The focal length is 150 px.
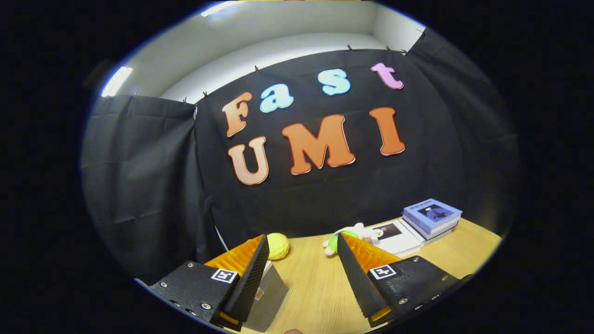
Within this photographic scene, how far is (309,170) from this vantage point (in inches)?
33.49

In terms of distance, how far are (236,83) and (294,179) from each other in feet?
3.469

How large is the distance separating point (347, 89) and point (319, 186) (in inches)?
28.07

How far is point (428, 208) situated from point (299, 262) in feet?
1.934

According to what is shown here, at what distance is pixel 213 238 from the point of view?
864mm

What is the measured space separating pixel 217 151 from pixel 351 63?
1244 mm

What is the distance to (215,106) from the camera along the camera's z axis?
104.2cm

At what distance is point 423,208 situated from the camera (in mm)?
464

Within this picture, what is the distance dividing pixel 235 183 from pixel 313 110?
74.9cm

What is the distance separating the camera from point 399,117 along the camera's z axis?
2.361 feet

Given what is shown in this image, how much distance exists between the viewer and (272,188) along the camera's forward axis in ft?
2.974

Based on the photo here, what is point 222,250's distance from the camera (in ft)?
2.886

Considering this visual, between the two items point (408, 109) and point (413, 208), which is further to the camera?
point (408, 109)

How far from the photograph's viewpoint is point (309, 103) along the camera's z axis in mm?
846

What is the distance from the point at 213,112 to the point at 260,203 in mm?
957

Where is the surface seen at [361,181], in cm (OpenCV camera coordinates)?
(32.8, 5.4, 78.4)

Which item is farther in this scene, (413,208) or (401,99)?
(401,99)

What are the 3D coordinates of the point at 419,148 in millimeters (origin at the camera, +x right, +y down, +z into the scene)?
(699, -169, 695)

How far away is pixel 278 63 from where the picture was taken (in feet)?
2.966

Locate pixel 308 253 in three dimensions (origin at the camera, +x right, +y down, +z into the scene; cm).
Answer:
(3.2, 40.0, 57.8)

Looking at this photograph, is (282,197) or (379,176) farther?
(282,197)
